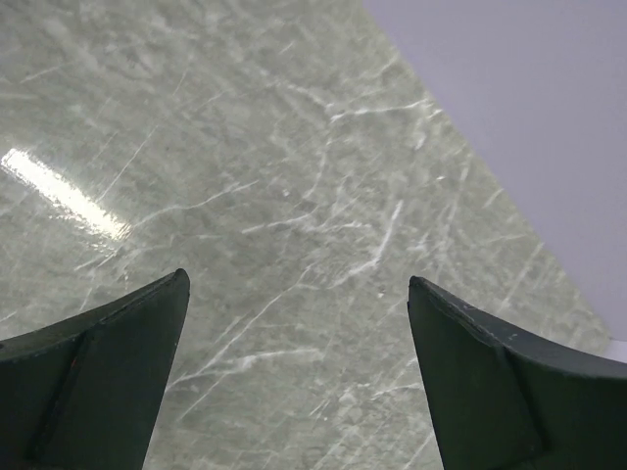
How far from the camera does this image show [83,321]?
0.095m

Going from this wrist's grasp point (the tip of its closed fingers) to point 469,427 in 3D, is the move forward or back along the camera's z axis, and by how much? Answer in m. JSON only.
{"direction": "back", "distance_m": 0.058}

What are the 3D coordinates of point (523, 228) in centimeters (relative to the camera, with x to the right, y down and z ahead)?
(36.7, -1.5, 66.1)

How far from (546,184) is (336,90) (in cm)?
36.6

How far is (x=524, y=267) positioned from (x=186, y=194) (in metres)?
0.575

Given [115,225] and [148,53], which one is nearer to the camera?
[115,225]

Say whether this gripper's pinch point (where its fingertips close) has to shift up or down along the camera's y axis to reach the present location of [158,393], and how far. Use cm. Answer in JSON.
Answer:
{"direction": "down", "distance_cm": 3.3}

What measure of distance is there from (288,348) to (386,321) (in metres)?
0.141

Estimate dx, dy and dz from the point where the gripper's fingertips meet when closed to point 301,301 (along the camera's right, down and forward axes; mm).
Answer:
(-6, 52, 271)

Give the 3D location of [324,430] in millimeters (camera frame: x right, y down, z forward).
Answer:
(14, 216, 427)

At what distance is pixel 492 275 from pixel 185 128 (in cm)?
50.1

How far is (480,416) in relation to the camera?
0.281 ft

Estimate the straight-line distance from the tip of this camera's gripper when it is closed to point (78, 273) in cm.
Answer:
24.7

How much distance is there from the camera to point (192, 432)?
35.2 cm

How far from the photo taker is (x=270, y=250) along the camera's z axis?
15.92 inches

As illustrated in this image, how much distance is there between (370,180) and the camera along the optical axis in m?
0.483

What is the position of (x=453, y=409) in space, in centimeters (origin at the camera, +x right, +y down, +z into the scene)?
(3.8, 4.6, 10.1)

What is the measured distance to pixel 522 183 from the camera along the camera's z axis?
0.609 metres

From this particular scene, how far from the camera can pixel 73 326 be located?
91 mm

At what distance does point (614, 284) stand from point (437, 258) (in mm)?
407

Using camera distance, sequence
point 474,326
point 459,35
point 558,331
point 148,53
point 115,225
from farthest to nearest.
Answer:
point 558,331
point 459,35
point 148,53
point 115,225
point 474,326

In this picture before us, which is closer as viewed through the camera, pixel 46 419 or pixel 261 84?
pixel 46 419

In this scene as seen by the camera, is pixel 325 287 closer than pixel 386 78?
Yes

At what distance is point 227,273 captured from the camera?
378 mm

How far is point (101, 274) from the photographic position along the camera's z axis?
32.1 centimetres

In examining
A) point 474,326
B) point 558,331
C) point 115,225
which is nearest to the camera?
point 474,326

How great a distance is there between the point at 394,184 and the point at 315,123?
5.31 inches
